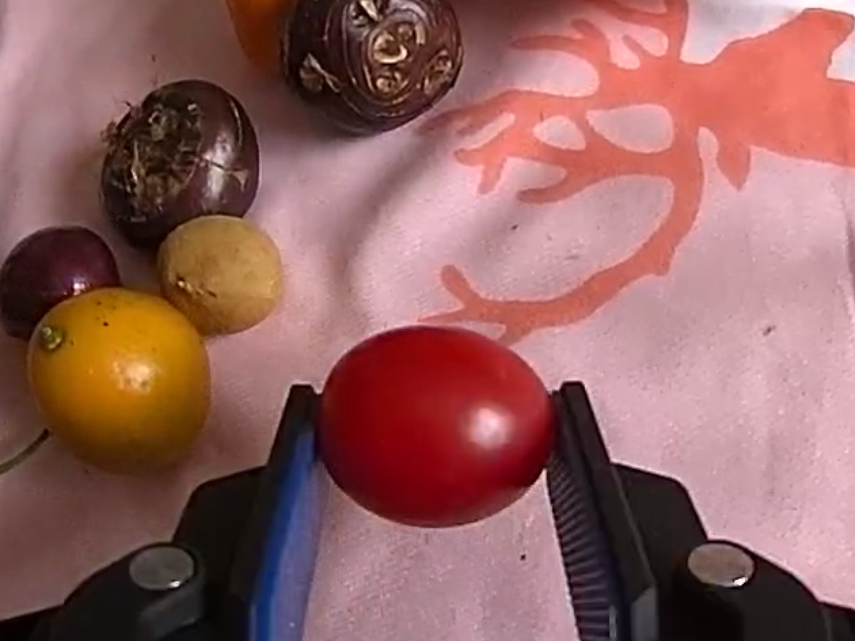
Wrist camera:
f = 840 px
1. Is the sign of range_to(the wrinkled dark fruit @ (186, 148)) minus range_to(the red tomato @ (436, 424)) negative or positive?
Positive.
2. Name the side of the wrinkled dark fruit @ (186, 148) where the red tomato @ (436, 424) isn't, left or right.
Left.
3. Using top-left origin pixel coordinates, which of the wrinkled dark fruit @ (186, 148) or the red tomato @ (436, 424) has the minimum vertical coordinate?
The wrinkled dark fruit.
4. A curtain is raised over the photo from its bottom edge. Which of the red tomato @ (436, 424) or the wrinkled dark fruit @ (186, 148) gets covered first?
The red tomato.
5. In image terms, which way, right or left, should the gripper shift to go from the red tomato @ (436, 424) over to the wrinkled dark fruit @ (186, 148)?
Left.
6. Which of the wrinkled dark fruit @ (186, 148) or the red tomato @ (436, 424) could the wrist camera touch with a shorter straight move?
The red tomato.
